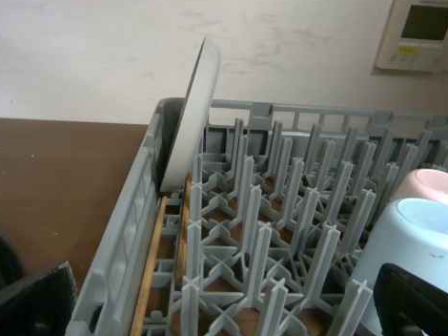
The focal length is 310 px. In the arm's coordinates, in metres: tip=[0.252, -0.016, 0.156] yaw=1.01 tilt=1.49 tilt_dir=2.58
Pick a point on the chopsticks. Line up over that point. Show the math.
Chopsticks: pixel (149, 270)
Where the gripper would land: below the picture
Gap right in the picture ≈ -0.056 m
Gap up in the picture ≈ 0.128 m
Picture right, in the arm's axes = (cos(yaw), sin(yaw)) = (cos(1.01), sin(1.01)) = (0.532, 0.847)
Picture up, in the arm's axes = (-sin(yaw), cos(yaw)) = (-0.847, 0.532)
Move = gap right × picture right + gap up × picture up = -0.056 × (0.532, 0.847) + 0.128 × (-0.847, 0.532) = (-0.138, 0.021) m
Goal = tip + move = (0.252, -0.016) + (-0.138, 0.021) = (0.114, 0.005) m
Length of the move = √((-0.138)² + 0.021²) = 0.140 m
Lined up already (within 0.02 m)? 0.140 ≥ 0.02, so no
